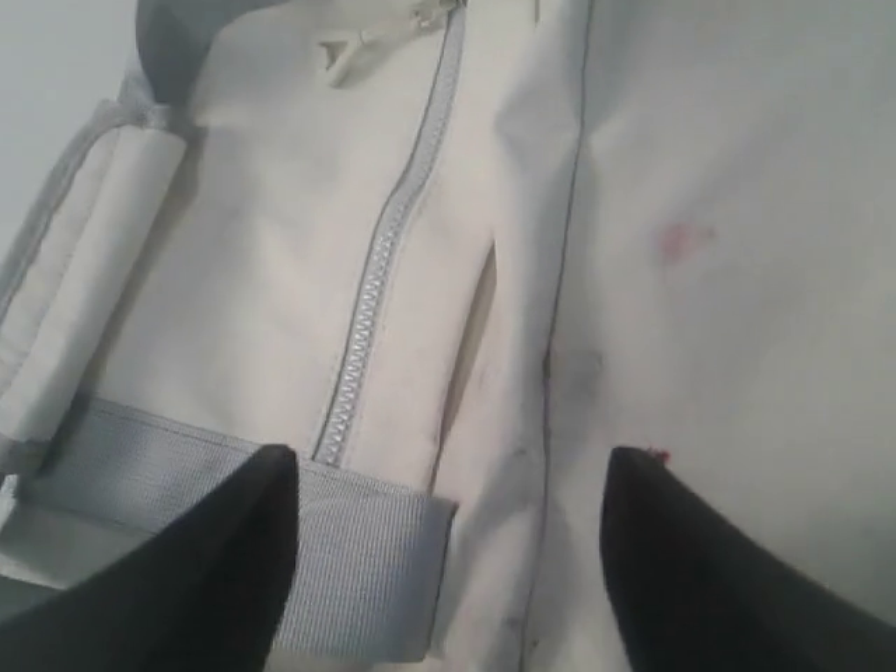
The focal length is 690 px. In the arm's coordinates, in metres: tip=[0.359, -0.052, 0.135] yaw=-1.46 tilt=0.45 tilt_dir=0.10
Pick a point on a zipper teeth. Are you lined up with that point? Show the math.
Zipper teeth: at (396, 210)
Spot straight below the gripper: (450, 442)
Gap right in the image ~ -0.016 m
Gap up in the image ~ 0.070 m
Image right, in the arm's axes = (cos(yaw), sin(yaw)) = (cos(-1.46), sin(-1.46)) = (0.111, -0.994)
Image up, in the arm's axes = (-sin(yaw), cos(yaw)) = (0.994, 0.111)
Move = gap right * image right + gap up * image up = -0.016 * (0.111, -0.994) + 0.070 * (0.994, 0.111) = (0.068, 0.024) m
Goal = tip + move = (0.359, -0.052) + (0.068, 0.024) = (0.427, -0.028) m
Length of the move = sqrt(0.068**2 + 0.024**2) = 0.072 m
Lined up (within 0.02 m)? 0.072 >= 0.02, so no
